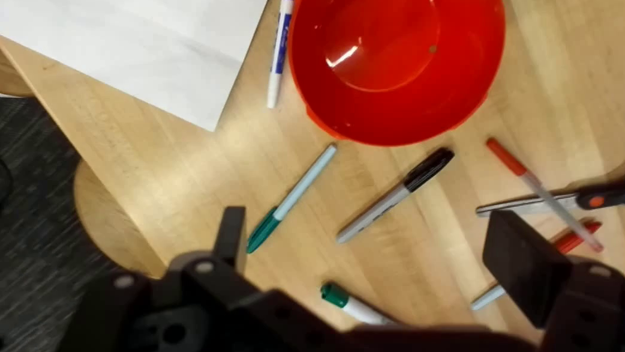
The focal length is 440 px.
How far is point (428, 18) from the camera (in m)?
0.345
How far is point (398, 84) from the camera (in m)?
0.370
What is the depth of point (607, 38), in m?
0.351
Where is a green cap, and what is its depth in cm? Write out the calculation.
Location: (333, 294)
Endpoints: (321, 287), (348, 301)
Size in the image = √((348 − 321)² + (301 − 287)²) = 30 px
Physical size ≈ 3.2 cm
Distance from the camera = focal length × physical size / size in the image = 440 × 3.2 / 30 = 46.9 cm
